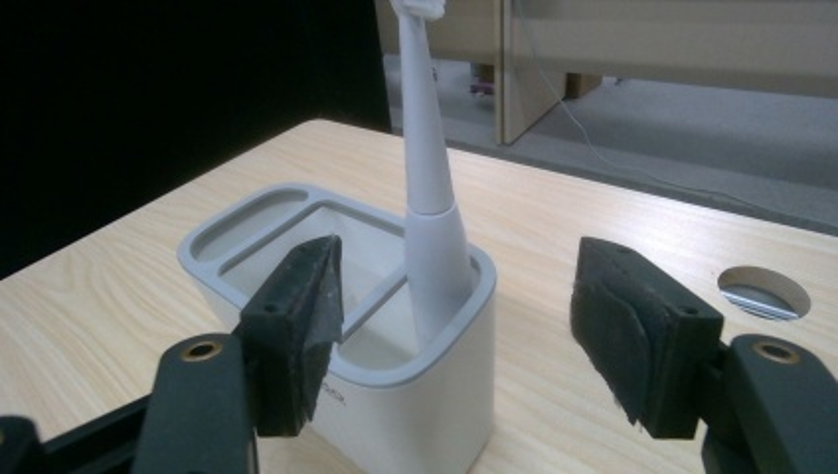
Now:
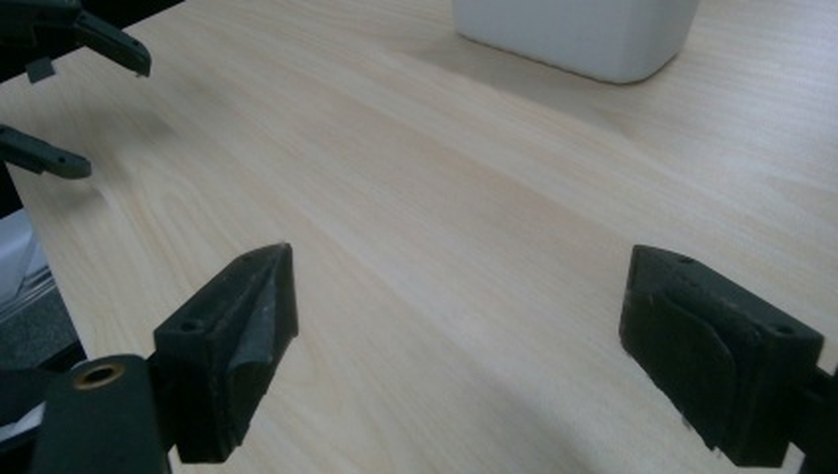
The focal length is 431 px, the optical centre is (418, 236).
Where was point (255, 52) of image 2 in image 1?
[41, 392]
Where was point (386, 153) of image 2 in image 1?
out of view
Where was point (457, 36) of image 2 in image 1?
hidden
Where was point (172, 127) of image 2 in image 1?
out of view
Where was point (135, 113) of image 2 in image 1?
out of view
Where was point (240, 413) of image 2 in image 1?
on the gripper
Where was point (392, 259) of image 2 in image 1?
out of view
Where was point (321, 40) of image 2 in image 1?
[122, 374]
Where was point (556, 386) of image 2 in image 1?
out of view
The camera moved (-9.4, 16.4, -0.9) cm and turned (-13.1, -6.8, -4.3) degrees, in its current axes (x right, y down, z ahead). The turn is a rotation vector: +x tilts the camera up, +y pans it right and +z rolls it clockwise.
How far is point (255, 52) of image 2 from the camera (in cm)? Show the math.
Same point in image 1: (41, 392)
Lens distortion: small
With the camera's turn undone = (41, 392) rotated by (13.1, 6.8, 4.3) degrees = (131, 256)
Parallax in y = 256 − 52 = 204 px
Pixels from centre = 256 − 236 = 20 px
Depth = (focal length × move down − pixels from centre × move ahead) / parallax = (431 × 16.4 − 20 × (-0.9)) / 204 = (7068.4 − (-18)) / 204 = 7086.4 / 204 = 34.7 cm
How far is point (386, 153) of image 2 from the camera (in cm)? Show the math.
Same point in image 1: out of view, so can't triangulate
Estimated depth ≈ 23.9 cm
